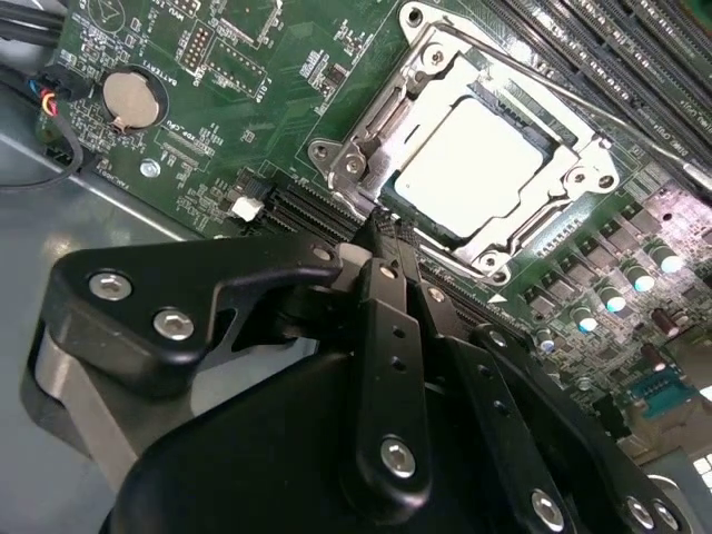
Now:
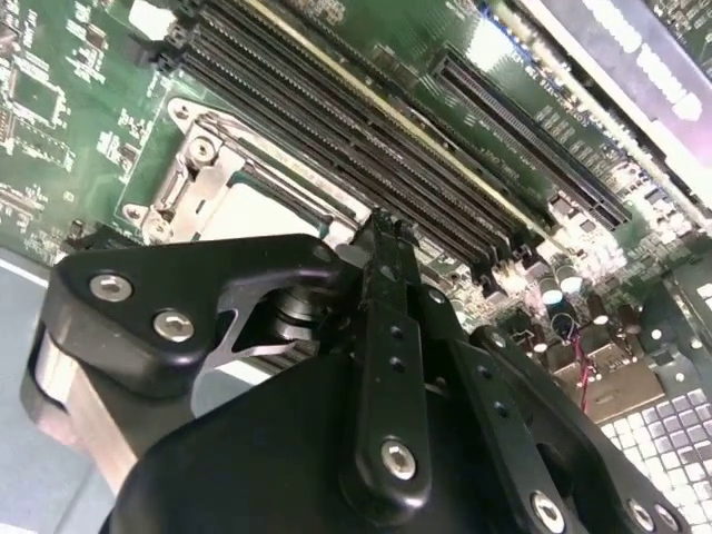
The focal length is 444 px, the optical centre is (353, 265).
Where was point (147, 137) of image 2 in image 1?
[362, 54]
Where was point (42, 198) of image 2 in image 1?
[217, 140]
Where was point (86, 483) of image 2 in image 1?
hidden
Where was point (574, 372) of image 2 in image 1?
out of view
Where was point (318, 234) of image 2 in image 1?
[541, 161]
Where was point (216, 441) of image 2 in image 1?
on the gripper
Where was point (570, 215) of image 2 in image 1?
out of view
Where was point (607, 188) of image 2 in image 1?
out of view
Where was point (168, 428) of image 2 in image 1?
on the gripper
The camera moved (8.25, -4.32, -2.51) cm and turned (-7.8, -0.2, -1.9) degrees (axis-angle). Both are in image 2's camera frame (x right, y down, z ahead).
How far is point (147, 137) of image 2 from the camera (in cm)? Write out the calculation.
In image 1: (362, 54)
Lens distortion: small
With the camera's turn undone = (362, 54) rotated by (7.8, 0.2, 1.9) degrees = (373, -25)
Shift in x = 373 - 147 = 226 px
Pixels from centre = 373 - 353 = 20 px
Depth = (focal length × move right - pixels from centre × move ahead) / shift = (444 × 8.25 - 20 × (-2.51)) / 226 = (3663 - (-50.2)) / 226 = 3713.2 / 226 = 16.4 cm
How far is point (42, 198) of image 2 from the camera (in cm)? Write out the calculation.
In image 1: (217, 140)
Lens distortion: small
With the camera's turn undone = (217, 140) rotated by (7.8, 0.2, 1.9) degrees = (217, 67)
Shift in x = 217 - 42 = 175 px
Pixels from centre = 217 - 353 = -136 px
Depth = (focal length × move right - pixels from centre × move ahead) / shift = (444 × 8.25 - (-136) × (-2.51)) / 175 = (3663 - 341.36) / 175 = 3321.64 / 175 = 19.0 cm
